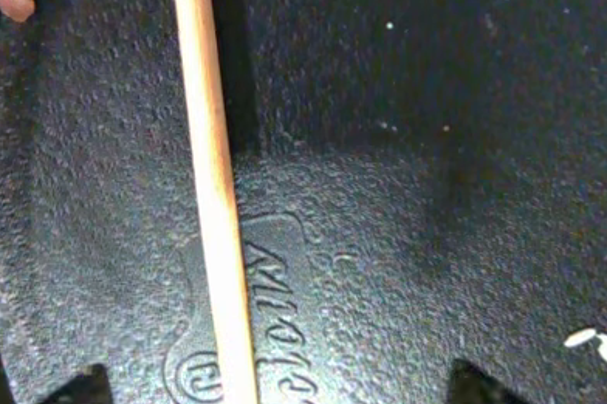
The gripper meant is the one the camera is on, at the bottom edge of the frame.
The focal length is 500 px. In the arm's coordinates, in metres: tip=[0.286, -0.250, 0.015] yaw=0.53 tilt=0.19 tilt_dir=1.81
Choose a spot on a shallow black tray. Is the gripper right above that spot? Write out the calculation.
Shallow black tray: at (500, 89)
Where the gripper would land: (274, 332)
Error right in the image: about 0.046 m
Error up in the image: about 0.055 m
Image right, in the arm's axes = (cos(yaw), sin(yaw)) = (cos(0.53), sin(0.53)) = (0.863, 0.506)
Image up, in the arm's axes = (-sin(yaw), cos(yaw)) = (-0.506, 0.863)
Move = error right * image right + error up * image up = 0.046 * (0.863, 0.506) + 0.055 * (-0.506, 0.863) = (0.012, 0.071) m
Goal = tip + move = (0.286, -0.250) + (0.012, 0.071) = (0.298, -0.179) m
Distance to move = sqrt(0.012^2 + 0.071^2) = 0.072 m
Lined up (within 0.02 m)? 0.072 >= 0.02, so no
